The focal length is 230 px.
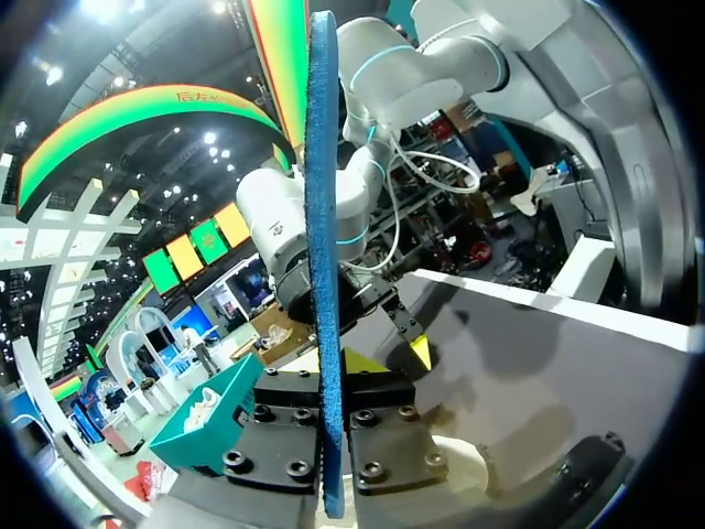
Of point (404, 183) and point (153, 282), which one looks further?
point (153, 282)

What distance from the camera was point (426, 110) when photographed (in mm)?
264

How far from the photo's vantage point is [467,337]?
0.37 metres

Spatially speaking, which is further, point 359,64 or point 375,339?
point 375,339

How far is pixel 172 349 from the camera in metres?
4.48

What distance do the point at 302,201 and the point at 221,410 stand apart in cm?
44.9

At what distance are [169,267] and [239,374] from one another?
24.518ft

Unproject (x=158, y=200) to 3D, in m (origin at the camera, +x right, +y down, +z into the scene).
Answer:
(-5.252, -1.767, 4.927)

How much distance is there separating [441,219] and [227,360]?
4.77 m

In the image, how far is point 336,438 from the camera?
73 millimetres

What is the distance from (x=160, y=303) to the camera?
5.69 meters

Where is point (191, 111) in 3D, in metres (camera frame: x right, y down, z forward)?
(-2.794, -2.770, 2.942)

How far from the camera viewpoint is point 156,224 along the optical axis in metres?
5.56

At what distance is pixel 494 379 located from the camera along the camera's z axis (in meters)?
0.24

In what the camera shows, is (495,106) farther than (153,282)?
No

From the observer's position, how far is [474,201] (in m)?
2.54

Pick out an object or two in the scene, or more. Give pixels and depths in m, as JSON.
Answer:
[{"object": "insole", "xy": [322, 222], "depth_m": 0.066}]

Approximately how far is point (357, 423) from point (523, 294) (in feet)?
1.48
